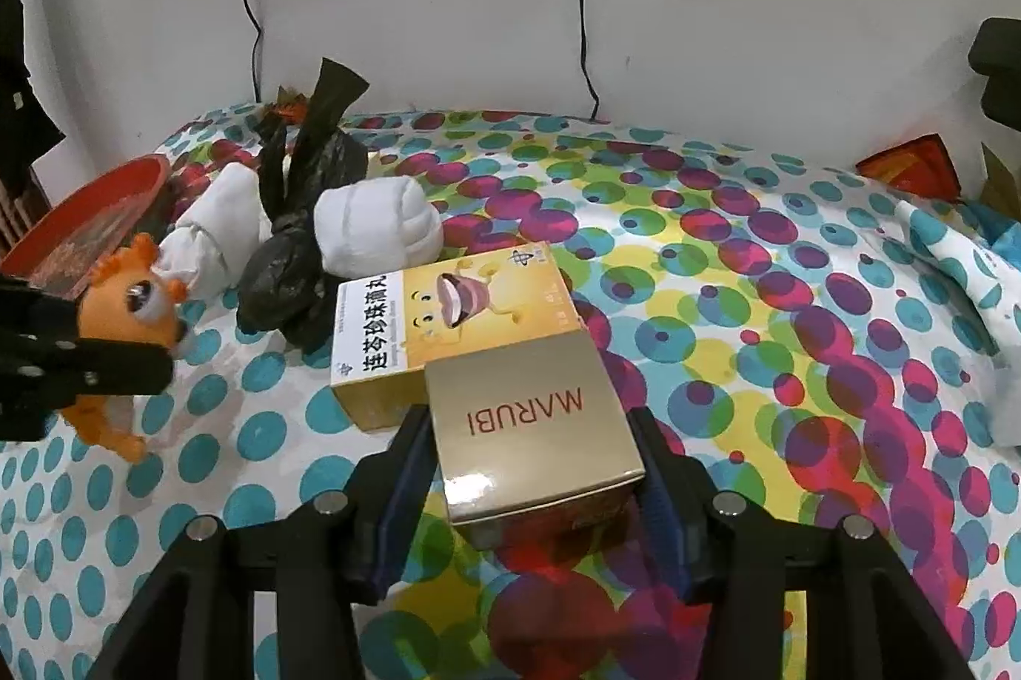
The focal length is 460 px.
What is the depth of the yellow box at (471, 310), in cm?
16.0
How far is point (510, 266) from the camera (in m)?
0.169
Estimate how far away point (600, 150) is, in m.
0.291
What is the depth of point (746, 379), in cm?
15.7
